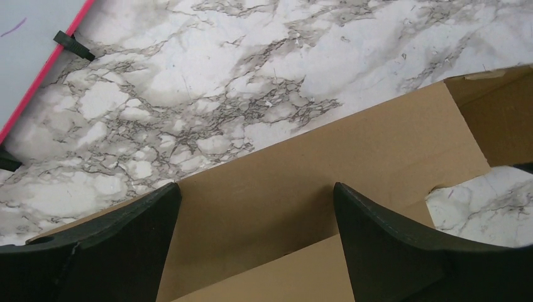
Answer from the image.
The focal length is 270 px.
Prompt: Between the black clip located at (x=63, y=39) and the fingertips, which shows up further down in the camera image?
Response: the fingertips

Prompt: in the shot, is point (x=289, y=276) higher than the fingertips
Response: no

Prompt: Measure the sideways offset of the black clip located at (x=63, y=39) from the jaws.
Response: left 21.5 centimeters

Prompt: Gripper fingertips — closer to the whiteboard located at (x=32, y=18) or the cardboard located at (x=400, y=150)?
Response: the cardboard

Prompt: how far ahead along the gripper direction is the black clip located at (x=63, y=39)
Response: 20.5 centimeters

